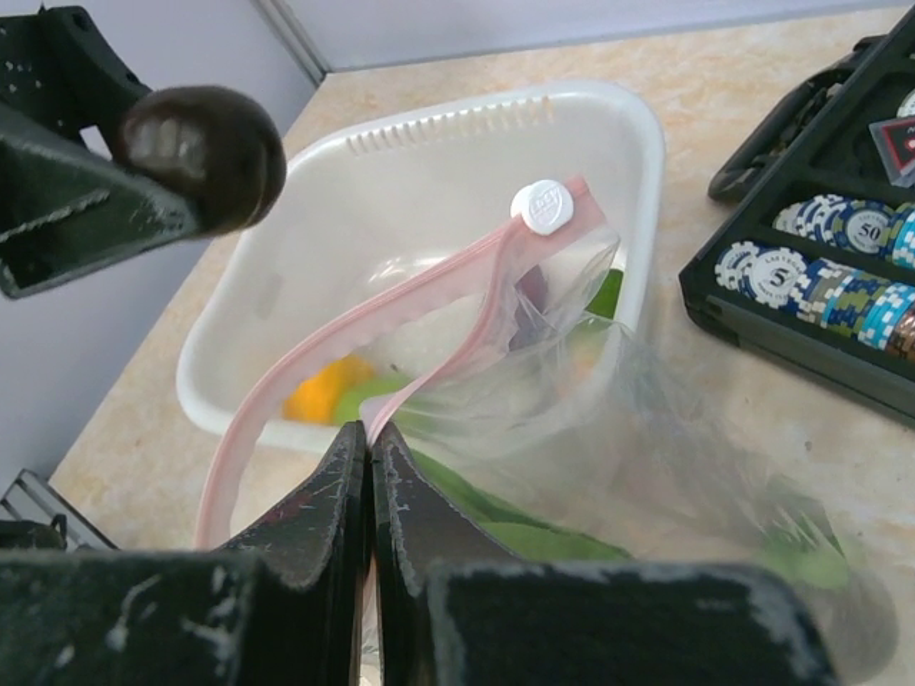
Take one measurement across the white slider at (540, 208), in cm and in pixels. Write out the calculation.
Actual size ≈ 1.5 cm
Edges: (526, 223), (563, 186)
Size in pixels = sqrt((563 - 526)^2 + (223 - 186)^2) = 52 px
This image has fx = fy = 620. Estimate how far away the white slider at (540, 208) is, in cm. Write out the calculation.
Distance from the camera = focal length * actual size / size in pixels = 620 * 1.5 / 52 = 17.9 cm
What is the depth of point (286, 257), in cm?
57.3
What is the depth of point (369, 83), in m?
0.872
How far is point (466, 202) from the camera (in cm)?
54.1
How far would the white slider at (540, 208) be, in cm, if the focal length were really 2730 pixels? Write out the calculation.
Distance from the camera = focal length * actual size / size in pixels = 2730 * 1.5 / 52 = 78.8 cm
